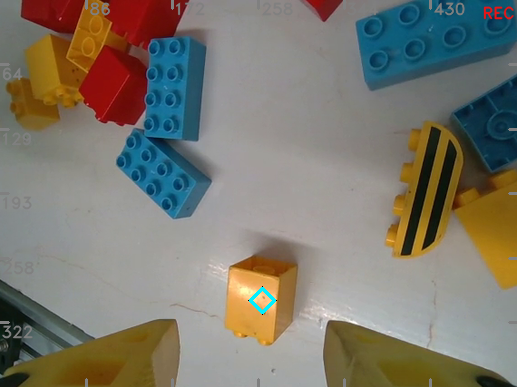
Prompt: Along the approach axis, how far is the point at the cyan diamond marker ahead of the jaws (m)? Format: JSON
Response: {"result_m": 0.085}

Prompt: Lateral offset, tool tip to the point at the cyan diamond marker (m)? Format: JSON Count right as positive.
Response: {"right_m": 0.007}

